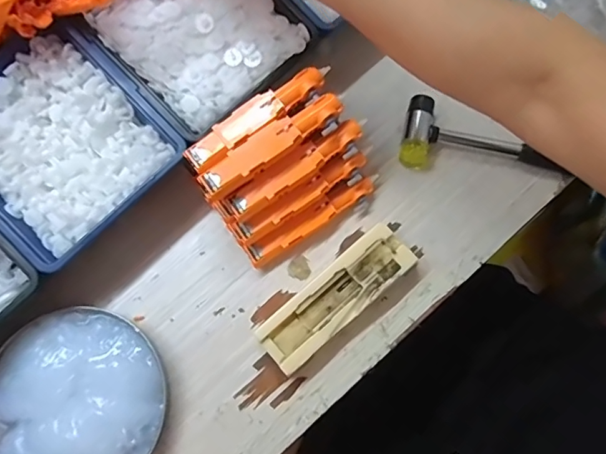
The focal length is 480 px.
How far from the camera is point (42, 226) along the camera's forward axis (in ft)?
1.247

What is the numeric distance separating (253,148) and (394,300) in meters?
0.171

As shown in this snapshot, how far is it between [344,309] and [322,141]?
134mm

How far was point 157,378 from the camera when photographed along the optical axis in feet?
1.250

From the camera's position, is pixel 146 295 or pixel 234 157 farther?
pixel 146 295

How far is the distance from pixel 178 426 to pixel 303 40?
0.329m

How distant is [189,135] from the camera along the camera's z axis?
388mm

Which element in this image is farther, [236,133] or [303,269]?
[303,269]

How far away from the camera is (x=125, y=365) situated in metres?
0.378

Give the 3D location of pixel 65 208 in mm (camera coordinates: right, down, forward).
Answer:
(-187, -14, 386)

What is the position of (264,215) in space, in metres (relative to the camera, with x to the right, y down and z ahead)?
(-0.031, -0.009, 0.387)

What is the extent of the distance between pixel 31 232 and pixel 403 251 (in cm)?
29.1

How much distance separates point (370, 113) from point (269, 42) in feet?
0.363

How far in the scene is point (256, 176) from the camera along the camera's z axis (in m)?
0.375

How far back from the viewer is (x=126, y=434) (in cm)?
36.8

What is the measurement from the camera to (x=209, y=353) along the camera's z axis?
0.399 m

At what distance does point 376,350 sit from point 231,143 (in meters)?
0.200

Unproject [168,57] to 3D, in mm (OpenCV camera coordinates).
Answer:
(-111, -141, 404)

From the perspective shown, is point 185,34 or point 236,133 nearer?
point 236,133

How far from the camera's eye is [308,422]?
1.251 ft

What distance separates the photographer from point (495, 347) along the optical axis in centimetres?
45.7
